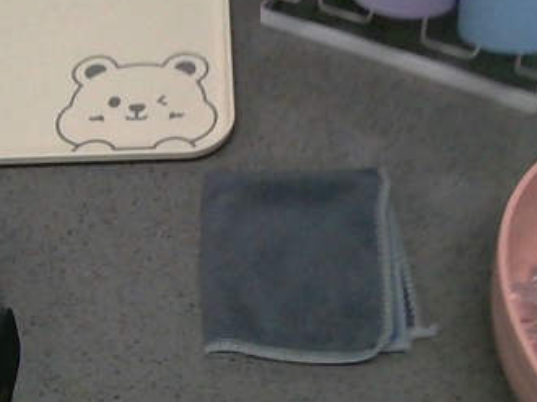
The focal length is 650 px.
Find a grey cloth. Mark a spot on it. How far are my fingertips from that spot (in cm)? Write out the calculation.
Where the fingertips would meet: at (273, 326), depth ≈ 10.0 cm
Grey cloth: at (306, 282), depth ≈ 37.6 cm
Forward = object depth - fingertip depth = 37.6 - 10.0 = 27.6 cm
Right of the fingertips ≈ 4.1 cm
Down from the fingertips ≈ 3.7 cm
Straight-line distance = √(forward² + right² + down²) = √(27.6² + 4.1² + 3.7²) = 28.1 cm
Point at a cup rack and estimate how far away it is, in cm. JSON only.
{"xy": [425, 49], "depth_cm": 49.7}
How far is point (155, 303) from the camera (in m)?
0.379
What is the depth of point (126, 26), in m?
0.541
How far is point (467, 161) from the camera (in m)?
0.441
